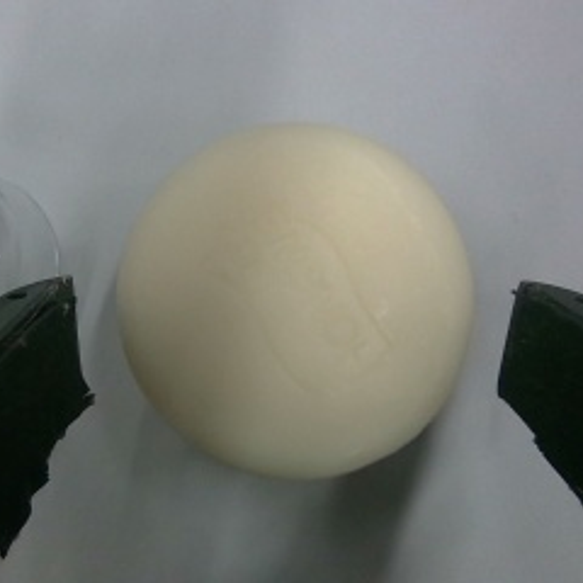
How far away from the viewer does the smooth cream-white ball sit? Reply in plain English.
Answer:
I'd estimate 9.0 centimetres.
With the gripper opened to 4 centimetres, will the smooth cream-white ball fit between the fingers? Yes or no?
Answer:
No
